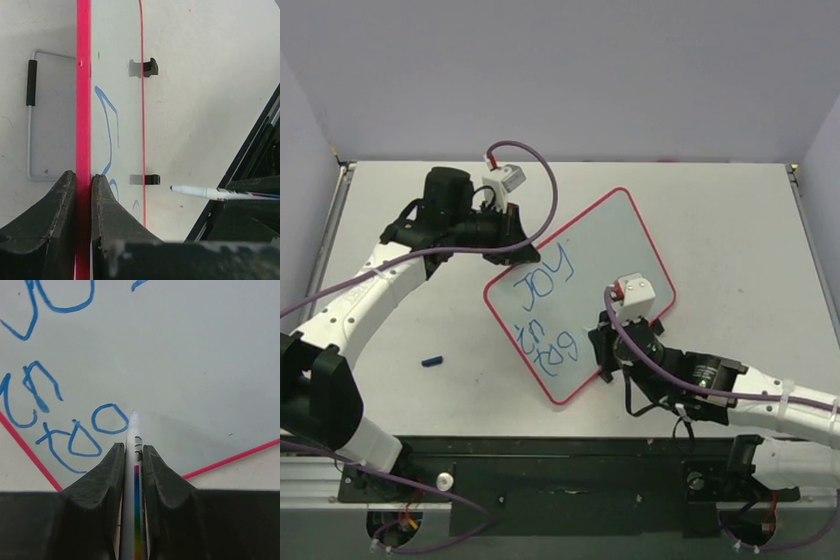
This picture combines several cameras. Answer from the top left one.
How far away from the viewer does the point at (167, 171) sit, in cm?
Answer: 45.5 cm
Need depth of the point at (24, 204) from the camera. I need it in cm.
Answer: 32.7 cm
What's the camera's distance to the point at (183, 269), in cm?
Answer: 3.2 cm
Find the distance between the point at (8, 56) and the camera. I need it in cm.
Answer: 33.2 cm
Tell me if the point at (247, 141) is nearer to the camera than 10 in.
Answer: nope
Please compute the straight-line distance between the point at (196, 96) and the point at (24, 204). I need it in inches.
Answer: 12.2 in
